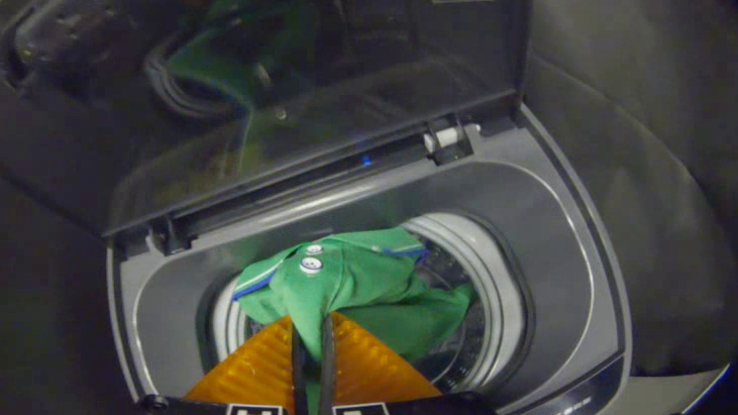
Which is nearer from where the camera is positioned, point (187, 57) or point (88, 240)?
point (187, 57)

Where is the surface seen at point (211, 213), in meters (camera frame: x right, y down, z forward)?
(-0.115, 0.006, 0.220)

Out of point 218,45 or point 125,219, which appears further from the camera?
point 125,219

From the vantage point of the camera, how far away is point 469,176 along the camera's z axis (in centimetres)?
22.7

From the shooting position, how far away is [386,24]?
0.134 metres

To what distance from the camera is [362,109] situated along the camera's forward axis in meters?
0.182

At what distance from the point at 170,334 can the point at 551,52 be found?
67.6 centimetres

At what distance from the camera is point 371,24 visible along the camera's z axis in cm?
13.2

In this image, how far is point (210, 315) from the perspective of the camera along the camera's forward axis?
257 mm

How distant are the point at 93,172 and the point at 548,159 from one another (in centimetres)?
30.2

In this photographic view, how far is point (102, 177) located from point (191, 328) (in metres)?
0.168

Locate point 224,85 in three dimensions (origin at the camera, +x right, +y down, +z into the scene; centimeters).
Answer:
(-6.9, -6.8, 13.7)

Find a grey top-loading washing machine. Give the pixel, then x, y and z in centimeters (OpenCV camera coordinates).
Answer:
(569, 265), at (13.5, 4.5, 18.2)

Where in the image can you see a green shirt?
(357, 287)

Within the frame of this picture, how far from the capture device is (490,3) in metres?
0.133

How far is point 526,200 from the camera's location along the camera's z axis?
214 millimetres

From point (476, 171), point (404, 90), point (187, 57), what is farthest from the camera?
point (476, 171)

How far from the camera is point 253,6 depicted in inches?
4.11

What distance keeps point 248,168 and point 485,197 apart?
17.4 centimetres
